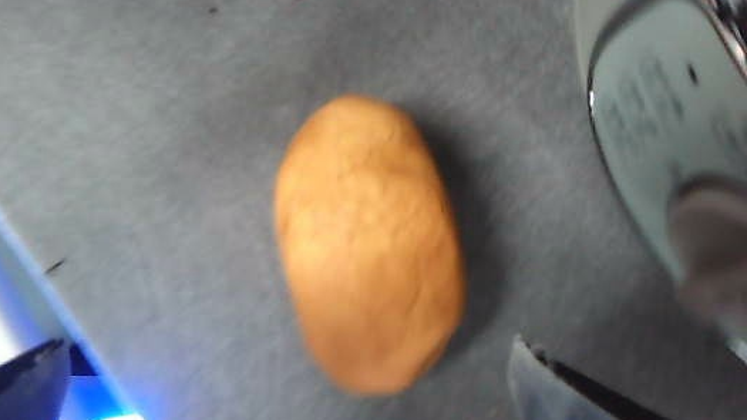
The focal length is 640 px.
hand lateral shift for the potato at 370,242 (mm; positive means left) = -20
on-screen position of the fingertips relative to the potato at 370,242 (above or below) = below
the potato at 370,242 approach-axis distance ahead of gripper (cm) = 6
